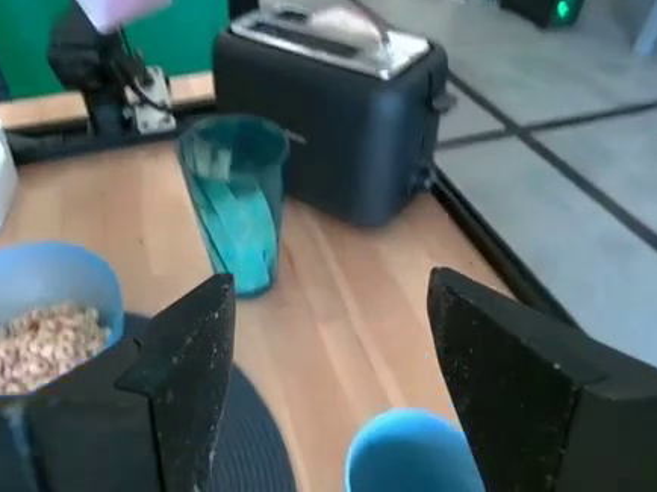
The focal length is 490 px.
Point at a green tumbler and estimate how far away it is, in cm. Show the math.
Position in the image: (238, 196)
Opposite edges: (194, 205), (282, 205)
Size in pixels = 282 - 194 = 88 px
Physical size: about 7.1 cm
Distance = focal length * physical size / size in pixels = 490 * 7.1 / 88 = 39.5 cm
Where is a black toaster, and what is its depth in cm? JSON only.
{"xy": [327, 91], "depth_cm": 45.3}
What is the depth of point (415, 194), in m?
0.531
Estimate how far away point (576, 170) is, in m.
1.962
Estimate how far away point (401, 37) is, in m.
0.491
